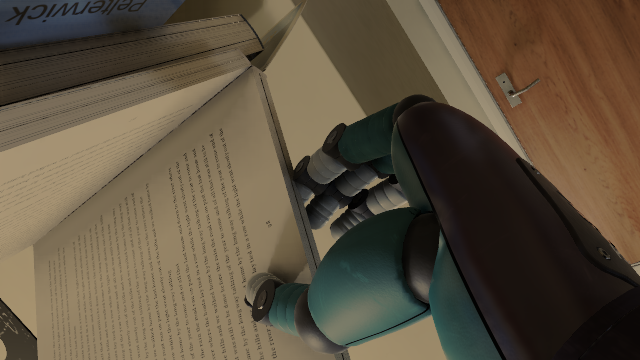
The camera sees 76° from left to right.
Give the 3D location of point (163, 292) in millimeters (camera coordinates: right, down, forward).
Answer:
(-87, 63, 230)

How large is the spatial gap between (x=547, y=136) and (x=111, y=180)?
187.2cm

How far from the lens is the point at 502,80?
1.734m

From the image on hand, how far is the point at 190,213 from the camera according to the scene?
0.742ft

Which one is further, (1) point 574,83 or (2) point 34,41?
(1) point 574,83

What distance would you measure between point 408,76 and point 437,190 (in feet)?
1.940

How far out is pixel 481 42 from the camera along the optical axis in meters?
1.707

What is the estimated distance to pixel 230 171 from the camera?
0.697 feet

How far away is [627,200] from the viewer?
1.773 m

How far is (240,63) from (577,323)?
0.181 m

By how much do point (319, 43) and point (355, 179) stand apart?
0.251m

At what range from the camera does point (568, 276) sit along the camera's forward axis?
7.5 centimetres

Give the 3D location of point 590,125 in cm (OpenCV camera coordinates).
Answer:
(111.5, -22.5, 170.2)

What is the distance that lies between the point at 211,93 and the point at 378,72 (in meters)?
0.350

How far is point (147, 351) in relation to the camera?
0.759ft

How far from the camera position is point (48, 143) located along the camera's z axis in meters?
0.117

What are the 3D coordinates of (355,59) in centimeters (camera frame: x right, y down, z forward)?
(4.1, -13.8, 47.5)

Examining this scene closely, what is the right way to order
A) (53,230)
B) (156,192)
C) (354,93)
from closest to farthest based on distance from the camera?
(156,192)
(53,230)
(354,93)

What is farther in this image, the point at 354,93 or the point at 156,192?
the point at 354,93

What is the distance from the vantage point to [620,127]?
167.1cm

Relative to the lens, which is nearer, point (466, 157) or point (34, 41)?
point (466, 157)

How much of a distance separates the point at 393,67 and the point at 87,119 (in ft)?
1.750

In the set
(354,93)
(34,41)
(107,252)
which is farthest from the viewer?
(354,93)
